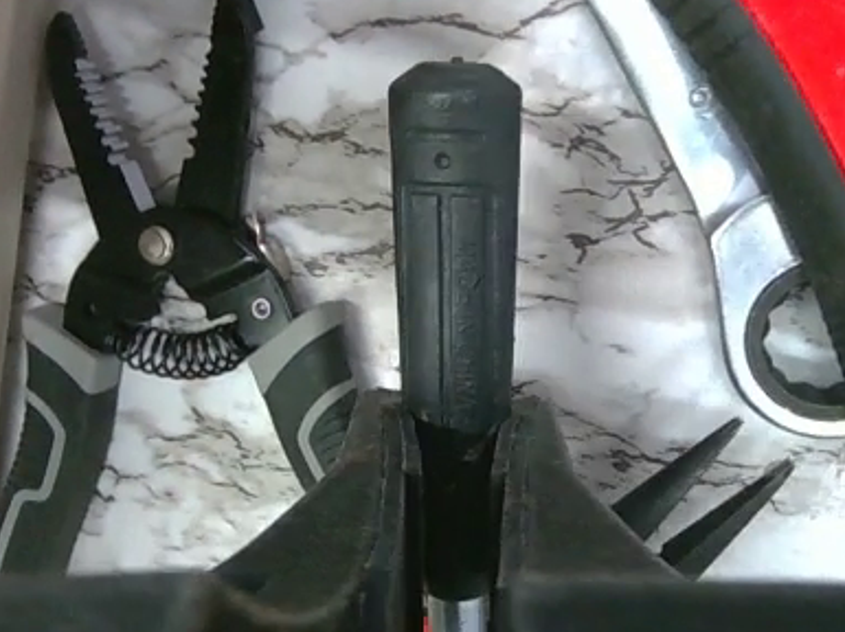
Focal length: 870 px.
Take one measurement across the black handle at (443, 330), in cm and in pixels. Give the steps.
Actual size: about 1.6 cm
Endpoints: (400, 330), (512, 330)
Size in pixels = 512 - 400 = 112 px
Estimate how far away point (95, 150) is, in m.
0.171
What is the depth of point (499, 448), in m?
0.115
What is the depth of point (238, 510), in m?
0.189
